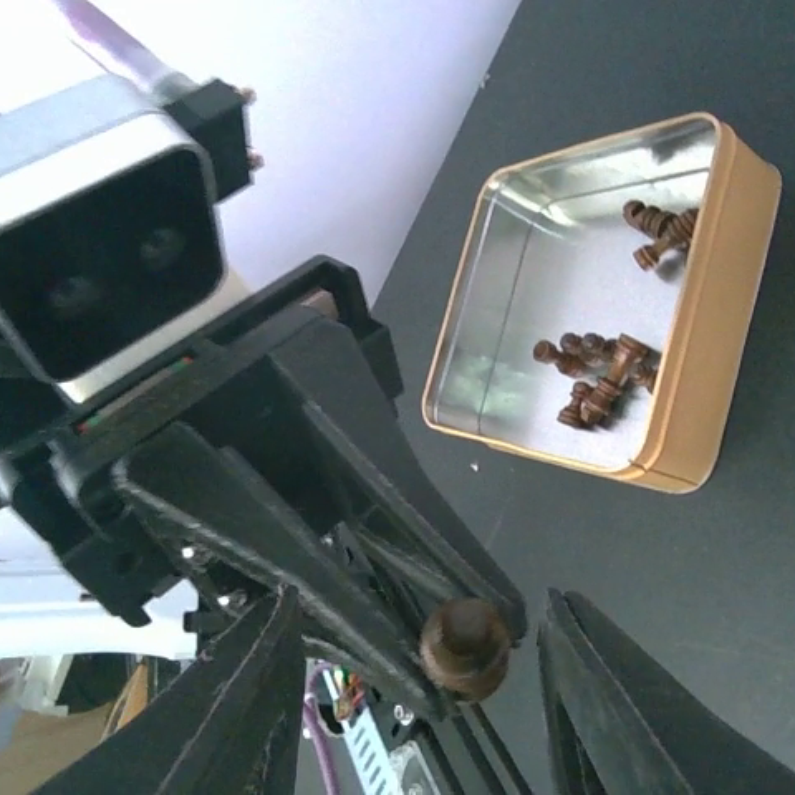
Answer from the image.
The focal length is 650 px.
[INFO] lateral gap from the fingertips to the gold tin at column 727, row 315 (mm): right by 150
[INFO] the gold tin at column 727, row 315 ahead of fingertips along the tool axis (mm): 228
